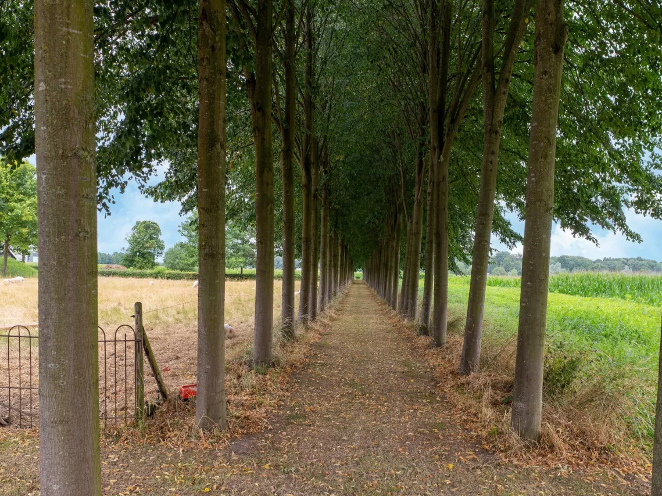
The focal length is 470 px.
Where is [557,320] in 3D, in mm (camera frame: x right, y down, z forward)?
(7915, 2566, 16086)

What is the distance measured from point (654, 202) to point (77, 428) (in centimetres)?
1298

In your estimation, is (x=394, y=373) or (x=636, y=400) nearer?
(x=636, y=400)

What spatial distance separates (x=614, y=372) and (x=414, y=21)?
11.0 meters

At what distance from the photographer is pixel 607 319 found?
1519cm

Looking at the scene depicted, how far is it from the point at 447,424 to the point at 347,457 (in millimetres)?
1866

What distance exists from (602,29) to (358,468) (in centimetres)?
803

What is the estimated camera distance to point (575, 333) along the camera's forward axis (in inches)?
522

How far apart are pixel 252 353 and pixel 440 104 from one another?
7604 mm

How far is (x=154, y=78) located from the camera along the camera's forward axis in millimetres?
6756

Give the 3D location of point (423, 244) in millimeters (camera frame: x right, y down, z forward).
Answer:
(5298, -151, 26625)

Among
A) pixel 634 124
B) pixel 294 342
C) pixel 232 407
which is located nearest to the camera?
pixel 232 407

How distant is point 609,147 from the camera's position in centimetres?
884

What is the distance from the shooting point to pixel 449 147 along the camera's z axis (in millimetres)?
11478

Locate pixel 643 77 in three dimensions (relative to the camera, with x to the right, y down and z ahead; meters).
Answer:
(5.26, -2.86, 7.92)

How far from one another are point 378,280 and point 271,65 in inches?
1146

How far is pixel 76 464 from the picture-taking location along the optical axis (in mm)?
2568

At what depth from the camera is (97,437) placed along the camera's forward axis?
8.90 ft

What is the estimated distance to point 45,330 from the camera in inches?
99.6

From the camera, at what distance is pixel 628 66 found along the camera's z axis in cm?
787

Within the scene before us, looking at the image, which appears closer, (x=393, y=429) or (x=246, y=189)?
(x=393, y=429)

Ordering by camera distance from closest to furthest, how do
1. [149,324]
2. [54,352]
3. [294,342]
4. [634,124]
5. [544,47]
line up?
1. [54,352]
2. [544,47]
3. [634,124]
4. [294,342]
5. [149,324]

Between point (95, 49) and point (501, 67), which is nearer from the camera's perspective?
point (95, 49)
